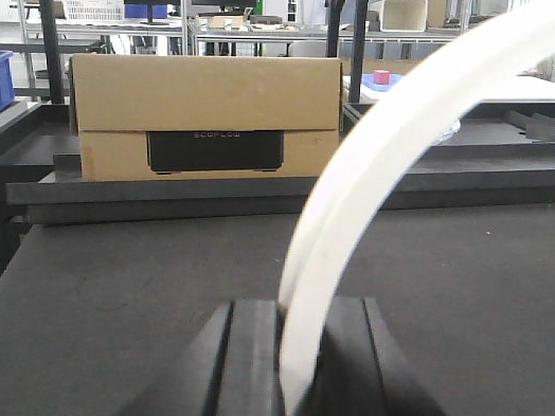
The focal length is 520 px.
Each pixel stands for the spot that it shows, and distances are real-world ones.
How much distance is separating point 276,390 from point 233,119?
840 millimetres

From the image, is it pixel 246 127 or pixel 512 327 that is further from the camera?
pixel 246 127

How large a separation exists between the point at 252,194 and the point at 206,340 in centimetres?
83.6

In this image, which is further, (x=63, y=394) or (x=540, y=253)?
(x=540, y=253)

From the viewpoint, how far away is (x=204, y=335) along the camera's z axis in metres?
0.095

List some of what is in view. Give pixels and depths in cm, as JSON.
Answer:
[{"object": "long plain white arc strip", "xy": [379, 155], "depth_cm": 8.6}]

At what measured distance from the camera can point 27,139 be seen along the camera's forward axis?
155.6cm

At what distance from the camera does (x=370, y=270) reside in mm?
794

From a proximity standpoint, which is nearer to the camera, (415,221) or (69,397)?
(69,397)

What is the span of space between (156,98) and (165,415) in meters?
0.842

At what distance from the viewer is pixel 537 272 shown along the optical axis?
797mm

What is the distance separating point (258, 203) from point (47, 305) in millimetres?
387

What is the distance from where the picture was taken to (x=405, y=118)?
8.6cm

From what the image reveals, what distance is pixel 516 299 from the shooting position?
2.402ft

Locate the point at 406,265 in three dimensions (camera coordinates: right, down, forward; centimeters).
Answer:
(20.0, 8.8, 81.0)

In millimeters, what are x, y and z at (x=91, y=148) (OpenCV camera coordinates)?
(-310, -100, 879)

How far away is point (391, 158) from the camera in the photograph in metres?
0.087

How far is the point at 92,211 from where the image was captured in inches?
35.58
